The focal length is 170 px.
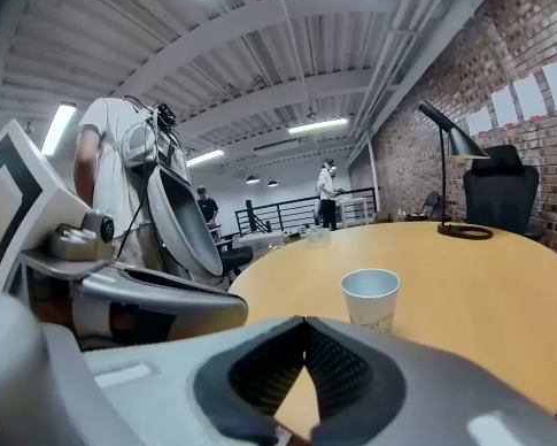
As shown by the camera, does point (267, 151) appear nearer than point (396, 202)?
No

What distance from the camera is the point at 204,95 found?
2.588 m

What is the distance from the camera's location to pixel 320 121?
3.150 meters

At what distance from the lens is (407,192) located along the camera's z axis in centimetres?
265.4

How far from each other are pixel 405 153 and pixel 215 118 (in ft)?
11.664

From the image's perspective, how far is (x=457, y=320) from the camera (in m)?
0.147

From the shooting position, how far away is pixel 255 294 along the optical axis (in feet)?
1.315

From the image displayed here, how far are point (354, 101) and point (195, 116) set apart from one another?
10.747ft

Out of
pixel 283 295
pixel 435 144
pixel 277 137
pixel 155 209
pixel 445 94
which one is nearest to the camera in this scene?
pixel 283 295

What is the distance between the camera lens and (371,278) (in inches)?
8.25

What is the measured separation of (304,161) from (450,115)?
3.970 m

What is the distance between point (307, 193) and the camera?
495.2cm

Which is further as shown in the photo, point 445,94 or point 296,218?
point 296,218

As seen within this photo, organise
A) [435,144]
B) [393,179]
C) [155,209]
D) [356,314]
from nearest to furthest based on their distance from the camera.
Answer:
[356,314]
[155,209]
[435,144]
[393,179]

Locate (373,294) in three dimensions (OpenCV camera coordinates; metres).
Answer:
(0.131, 0.101, 0.207)

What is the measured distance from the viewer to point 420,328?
0.168 metres

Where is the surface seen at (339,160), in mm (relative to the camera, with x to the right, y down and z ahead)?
(1799, -1923, 4873)

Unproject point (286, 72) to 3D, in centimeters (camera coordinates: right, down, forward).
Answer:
(4.7, -241.0, 231.3)

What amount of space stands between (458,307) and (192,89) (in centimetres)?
356.7

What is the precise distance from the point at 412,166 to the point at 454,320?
312.2 centimetres

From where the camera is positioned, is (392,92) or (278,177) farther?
(278,177)

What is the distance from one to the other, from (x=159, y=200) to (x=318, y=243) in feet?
2.035

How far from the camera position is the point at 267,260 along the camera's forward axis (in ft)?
2.169
